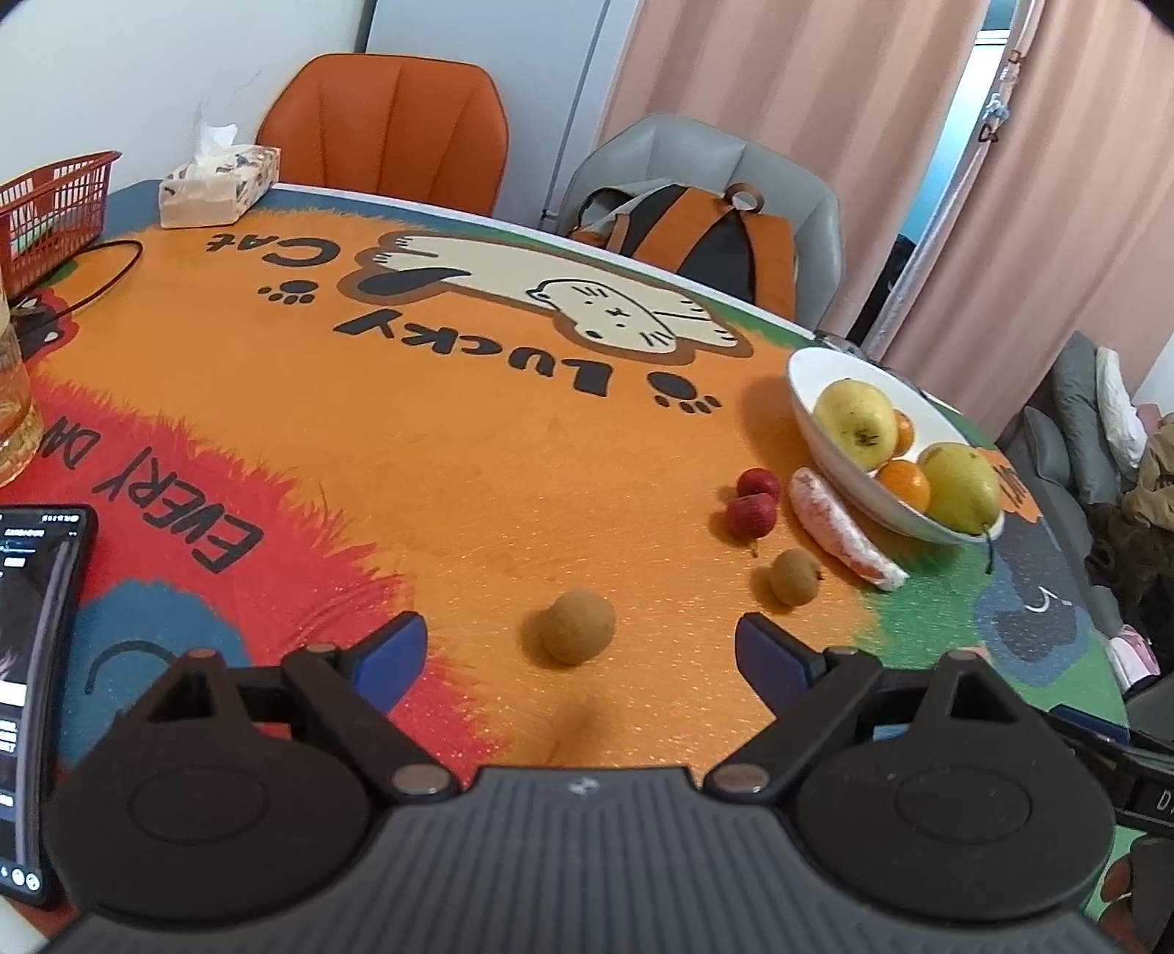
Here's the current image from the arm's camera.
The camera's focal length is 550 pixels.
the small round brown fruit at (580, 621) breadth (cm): 2.9
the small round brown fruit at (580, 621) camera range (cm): 19.1
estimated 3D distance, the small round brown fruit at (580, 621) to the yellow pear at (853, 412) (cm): 22.0
